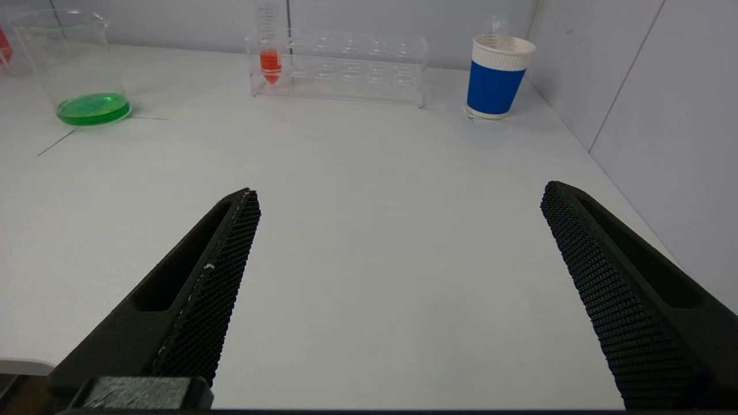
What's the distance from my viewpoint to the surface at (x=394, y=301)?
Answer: 261 mm
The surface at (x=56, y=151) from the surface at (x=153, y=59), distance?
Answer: 298 mm
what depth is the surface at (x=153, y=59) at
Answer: 607 mm
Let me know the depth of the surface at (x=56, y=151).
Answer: 379 mm
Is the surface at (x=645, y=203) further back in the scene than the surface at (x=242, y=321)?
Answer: yes
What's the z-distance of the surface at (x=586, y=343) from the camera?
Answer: 243 mm
